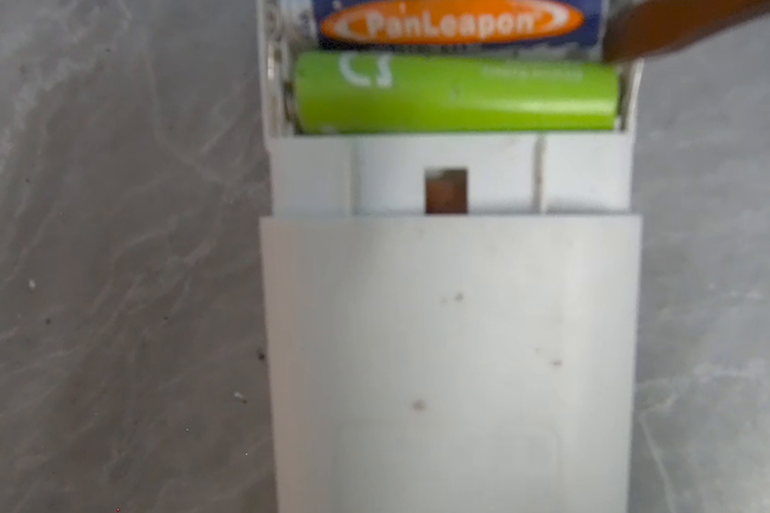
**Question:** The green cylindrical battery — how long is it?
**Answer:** 4.2 cm

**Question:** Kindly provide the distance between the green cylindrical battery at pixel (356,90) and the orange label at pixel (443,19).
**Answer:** 1.4 cm

